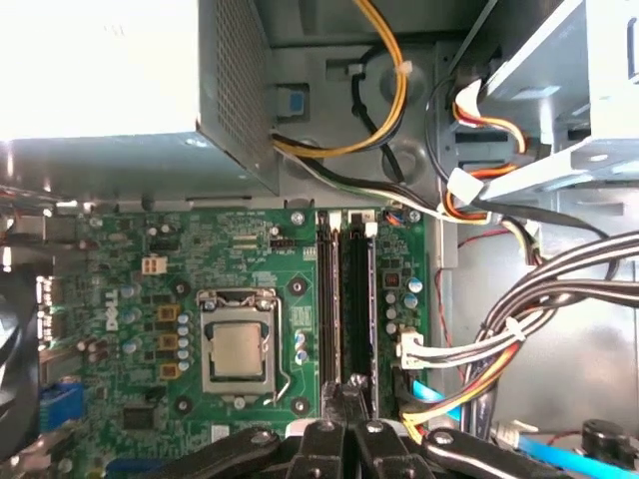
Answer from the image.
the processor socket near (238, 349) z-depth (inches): 9.7
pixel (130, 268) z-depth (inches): 10.1
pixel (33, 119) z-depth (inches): 4.4
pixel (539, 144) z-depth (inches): 6.9
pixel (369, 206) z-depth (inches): 10.0
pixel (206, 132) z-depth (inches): 4.6
